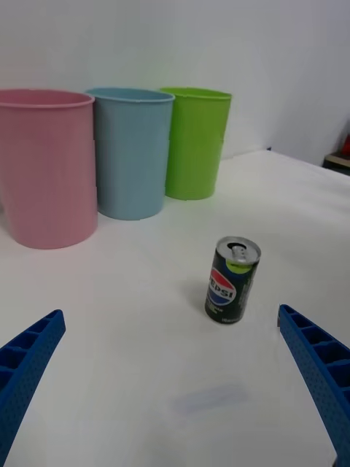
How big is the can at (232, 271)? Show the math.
Actual size ≈ 11.2 cm
Edge pixels: (218, 322), (242, 238)
Size in pixels = √((242 - 218)² + (322 - 238)²) = 87 px
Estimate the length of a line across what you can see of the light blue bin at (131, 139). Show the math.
Actual size ≈ 26.8 cm
Edge pixels: (124, 219), (131, 88)
Size in pixels = √((131 - 124)² + (219 - 88)²) = 131 px
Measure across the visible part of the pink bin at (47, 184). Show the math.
Actual size ≈ 27.1 cm
Edge pixels: (48, 90), (48, 248)
Size in pixels = 248 - 90 = 158 px
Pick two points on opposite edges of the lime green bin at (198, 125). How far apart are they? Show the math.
Actual size ≈ 26.5 cm
Edge pixels: (196, 88), (196, 198)
Size in pixels = 198 - 88 = 110 px
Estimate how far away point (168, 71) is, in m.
0.652
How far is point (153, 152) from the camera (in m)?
0.520
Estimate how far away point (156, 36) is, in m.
0.591
